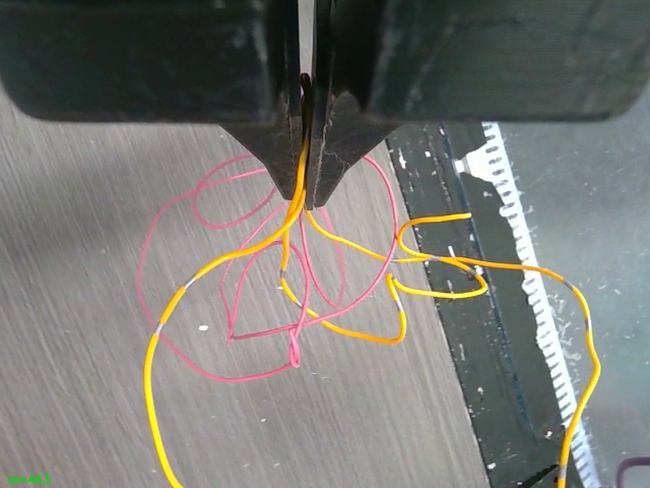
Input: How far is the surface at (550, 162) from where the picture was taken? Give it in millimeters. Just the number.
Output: 456
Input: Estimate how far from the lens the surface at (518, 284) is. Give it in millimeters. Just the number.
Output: 427
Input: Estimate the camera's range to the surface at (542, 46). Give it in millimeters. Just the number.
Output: 32
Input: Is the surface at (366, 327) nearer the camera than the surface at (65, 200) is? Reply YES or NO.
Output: NO
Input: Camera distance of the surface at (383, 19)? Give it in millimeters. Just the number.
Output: 38
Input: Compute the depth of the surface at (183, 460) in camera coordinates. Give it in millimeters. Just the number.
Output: 287
